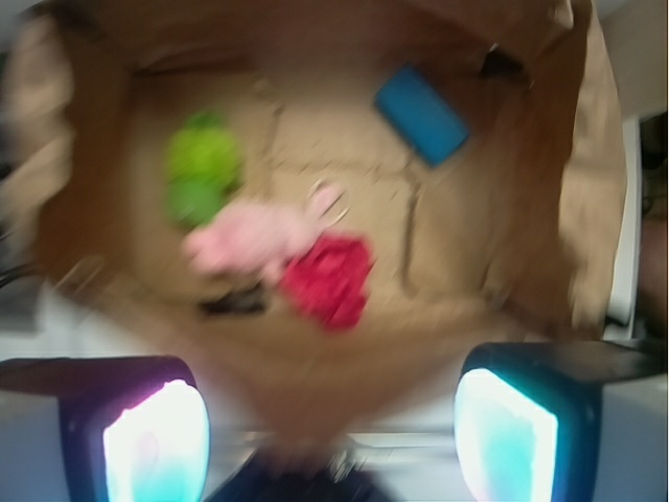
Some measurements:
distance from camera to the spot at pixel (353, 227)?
Around 0.258m.
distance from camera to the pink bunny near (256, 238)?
Around 0.249m.
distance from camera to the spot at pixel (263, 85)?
Around 0.263m.
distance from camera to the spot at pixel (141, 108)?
Around 0.256m.
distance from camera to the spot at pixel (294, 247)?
Around 0.250m.
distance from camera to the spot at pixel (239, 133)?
Around 0.261m.
